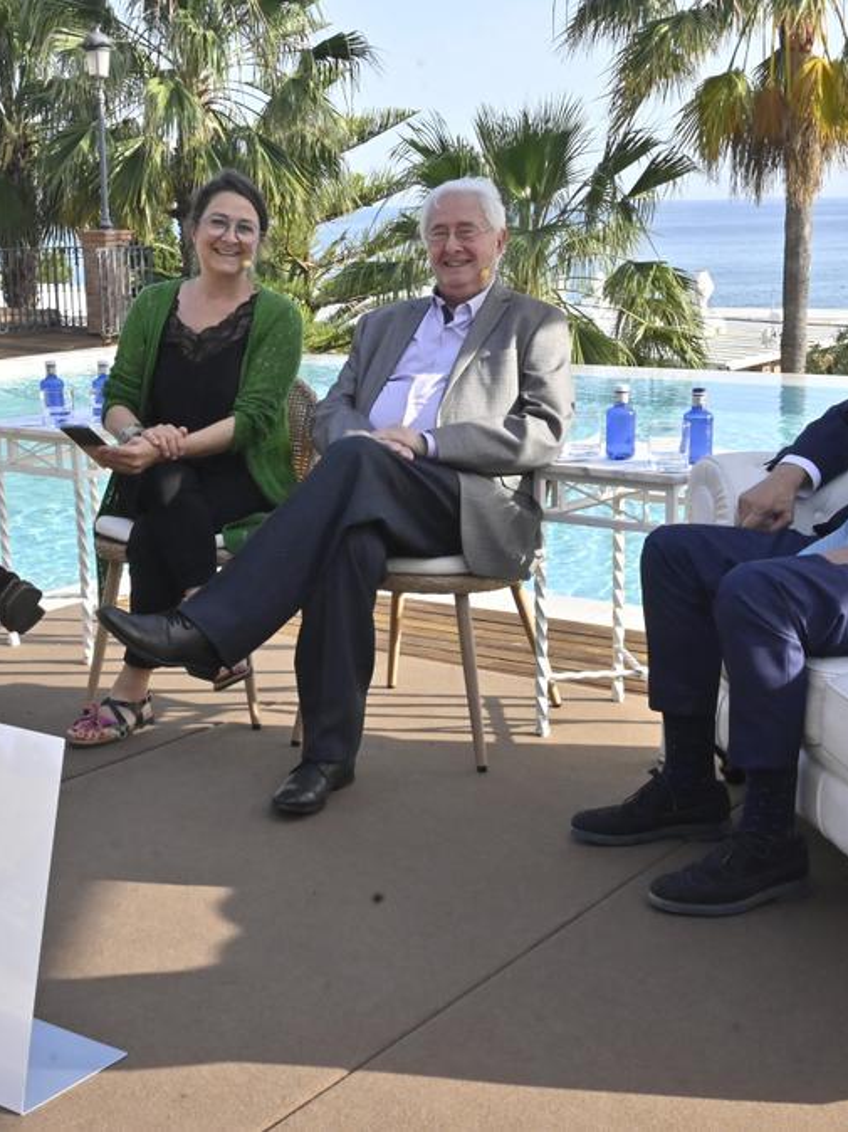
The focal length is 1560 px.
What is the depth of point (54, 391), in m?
4.254
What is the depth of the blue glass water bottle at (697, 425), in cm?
337.3
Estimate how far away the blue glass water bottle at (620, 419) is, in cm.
330.3
